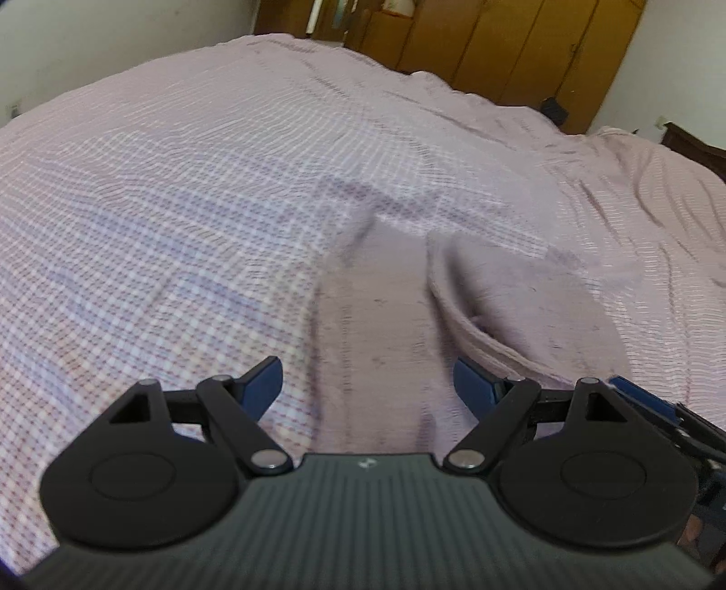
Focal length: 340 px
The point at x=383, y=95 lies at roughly 711 mm from the camera.
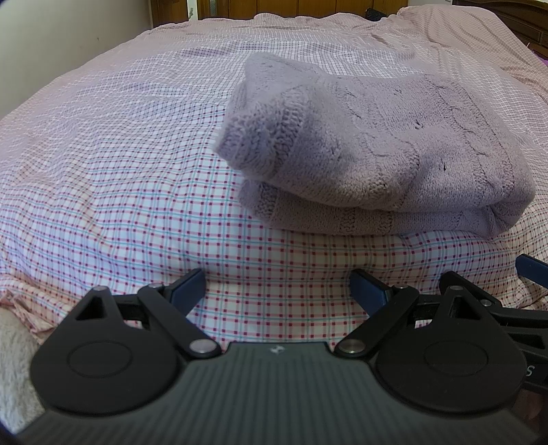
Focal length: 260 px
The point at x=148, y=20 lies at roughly 2165 mm from the camera.
